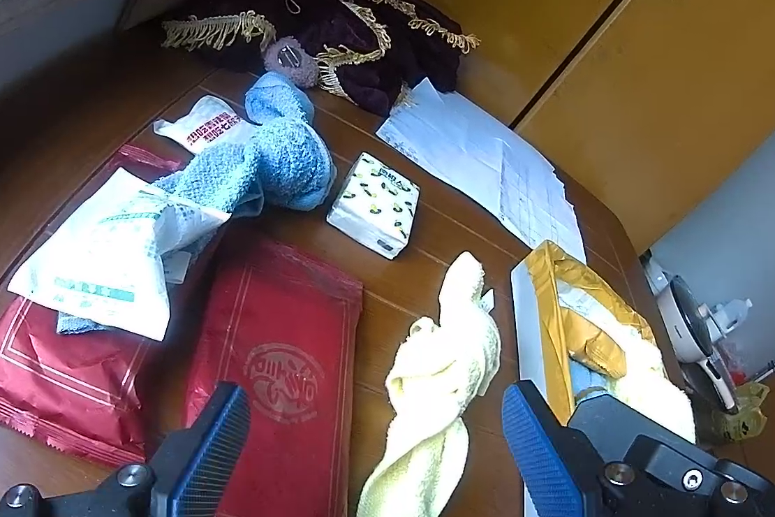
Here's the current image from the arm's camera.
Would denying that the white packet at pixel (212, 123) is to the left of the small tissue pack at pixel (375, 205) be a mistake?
yes
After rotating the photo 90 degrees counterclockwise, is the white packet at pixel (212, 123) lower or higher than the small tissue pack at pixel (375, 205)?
lower
